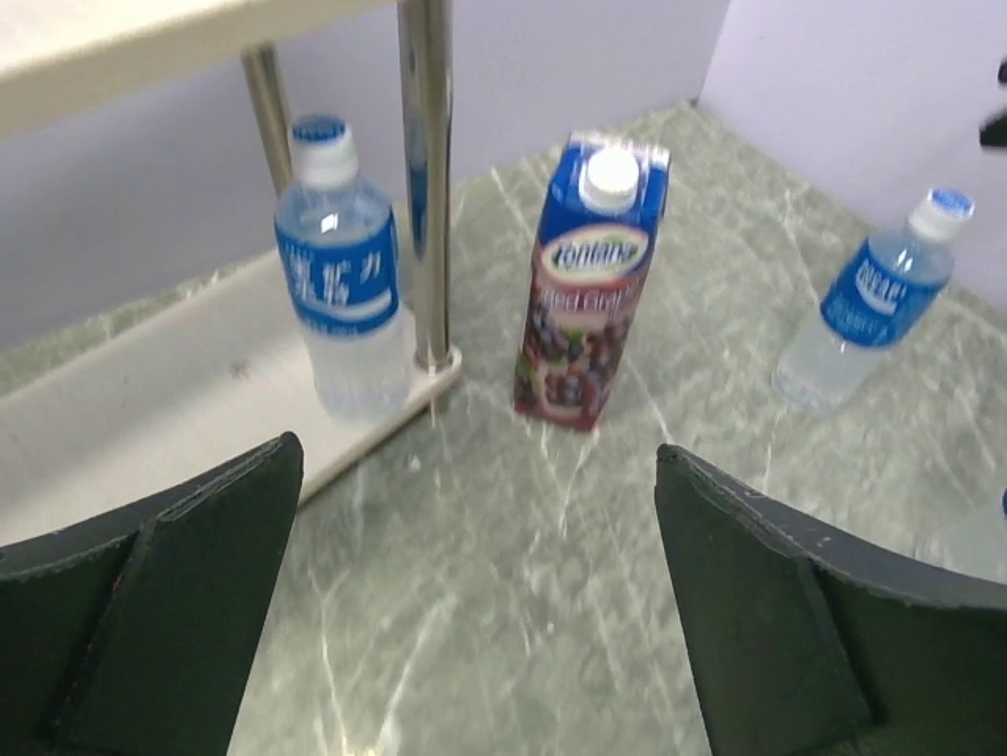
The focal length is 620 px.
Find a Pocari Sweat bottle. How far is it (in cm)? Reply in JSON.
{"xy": [897, 274], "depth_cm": 41.9}
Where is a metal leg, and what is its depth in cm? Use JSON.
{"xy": [425, 134], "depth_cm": 30.9}
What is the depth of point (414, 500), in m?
0.471
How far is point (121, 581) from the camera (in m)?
0.081
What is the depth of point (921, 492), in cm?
50.5
